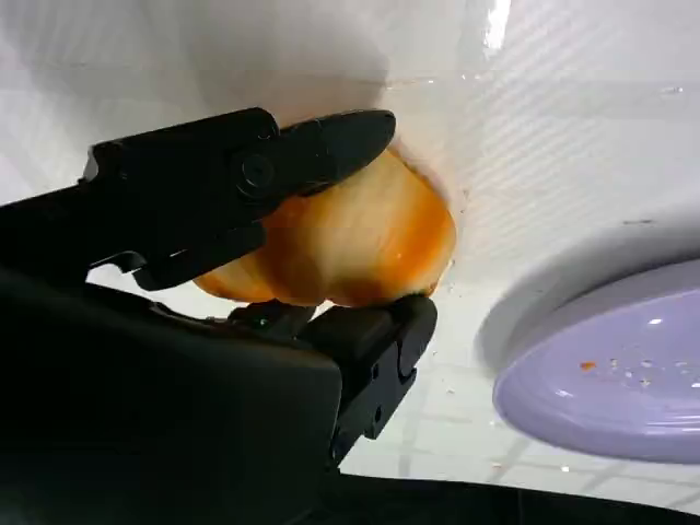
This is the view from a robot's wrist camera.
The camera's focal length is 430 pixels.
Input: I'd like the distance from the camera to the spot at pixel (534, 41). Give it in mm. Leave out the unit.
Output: 114
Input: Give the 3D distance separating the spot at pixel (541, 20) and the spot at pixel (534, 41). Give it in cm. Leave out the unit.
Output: 0.5
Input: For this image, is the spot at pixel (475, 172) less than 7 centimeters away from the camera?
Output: no
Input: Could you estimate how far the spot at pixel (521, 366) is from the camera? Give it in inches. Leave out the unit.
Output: 8.9
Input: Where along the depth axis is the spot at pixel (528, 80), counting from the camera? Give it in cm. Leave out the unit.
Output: 12.2
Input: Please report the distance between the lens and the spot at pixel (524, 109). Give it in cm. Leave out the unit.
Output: 12.9
